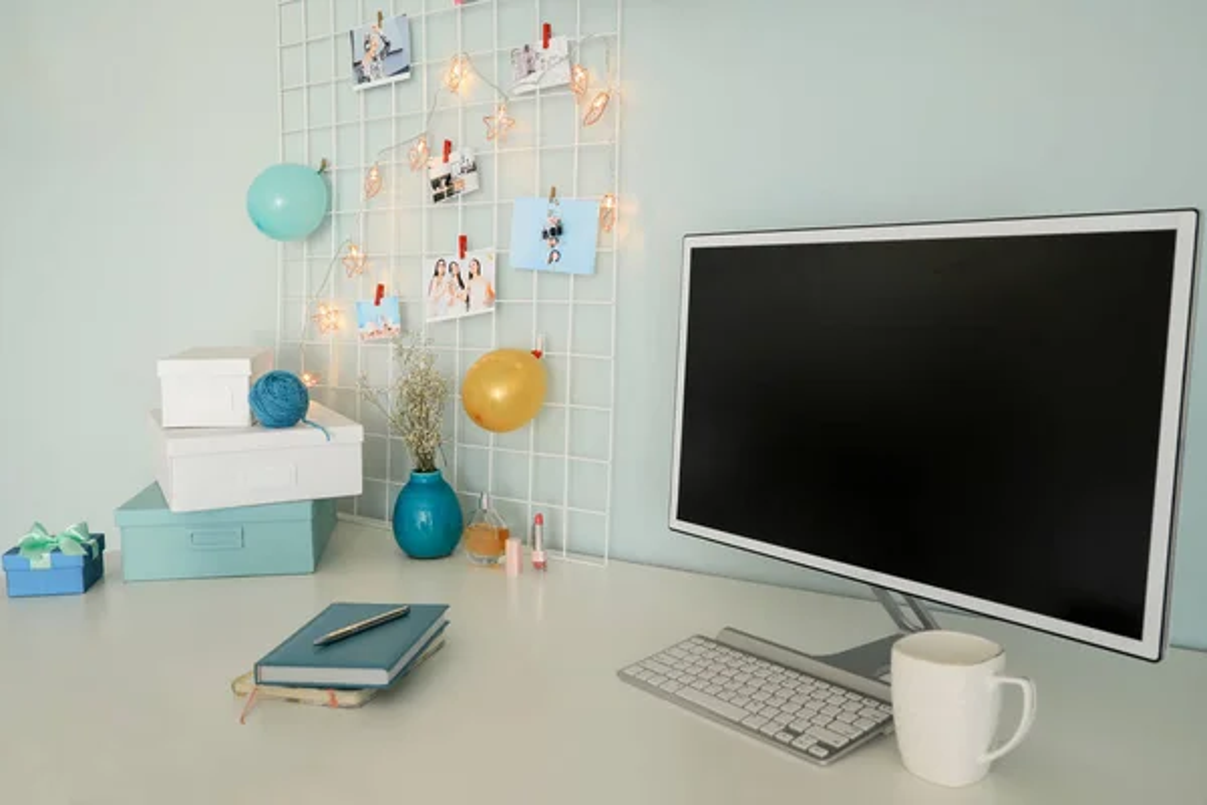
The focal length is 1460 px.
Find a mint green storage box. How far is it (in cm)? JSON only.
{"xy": [220, 538], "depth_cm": 188.7}
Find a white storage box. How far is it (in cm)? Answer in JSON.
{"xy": [258, 463], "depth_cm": 188.4}
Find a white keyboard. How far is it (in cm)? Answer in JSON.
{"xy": [763, 699], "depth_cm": 147.0}
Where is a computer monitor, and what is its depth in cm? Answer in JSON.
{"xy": [948, 411], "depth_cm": 145.0}
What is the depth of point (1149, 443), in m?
1.320
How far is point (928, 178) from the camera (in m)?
1.710
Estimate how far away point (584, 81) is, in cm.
192.6
